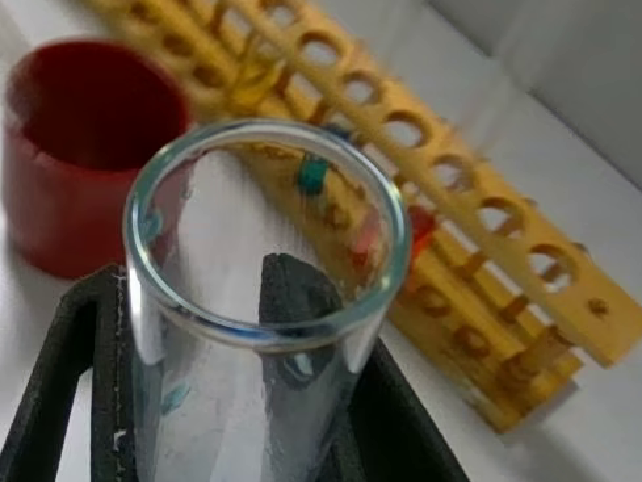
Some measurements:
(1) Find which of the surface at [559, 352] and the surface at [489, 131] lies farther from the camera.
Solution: surface at [489, 131]
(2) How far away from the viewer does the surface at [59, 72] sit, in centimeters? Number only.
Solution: 37.8
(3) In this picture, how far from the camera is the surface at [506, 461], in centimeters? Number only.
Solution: 43.7
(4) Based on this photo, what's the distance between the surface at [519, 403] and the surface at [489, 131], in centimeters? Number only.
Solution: 20.0
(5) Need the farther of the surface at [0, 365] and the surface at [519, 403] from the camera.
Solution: surface at [519, 403]
